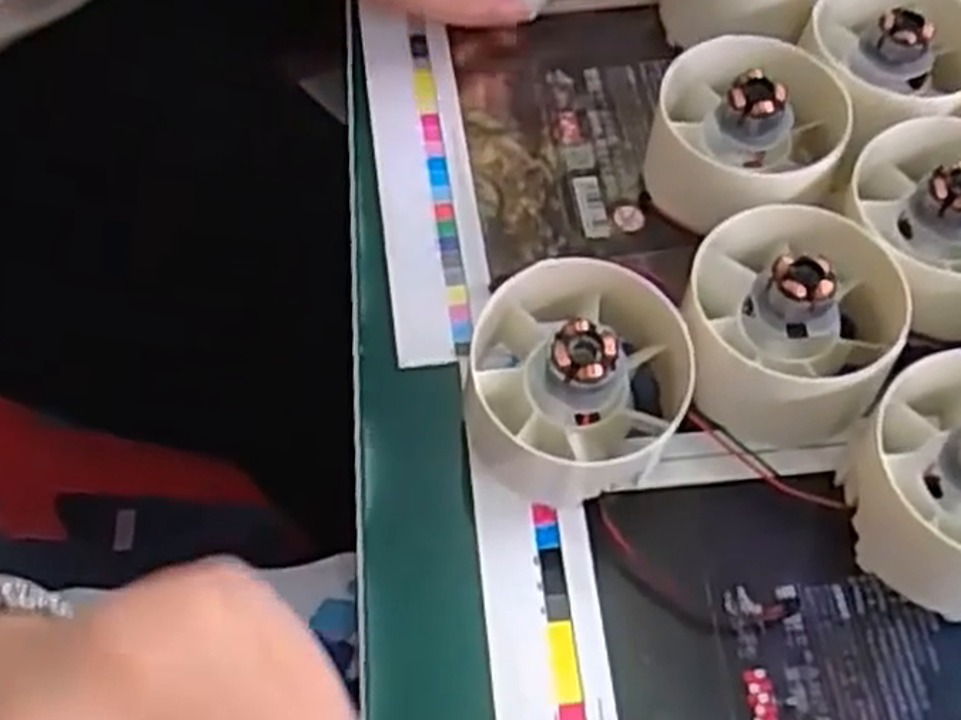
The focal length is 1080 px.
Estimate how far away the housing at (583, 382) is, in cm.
26.3
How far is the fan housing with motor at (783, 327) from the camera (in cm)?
27.1
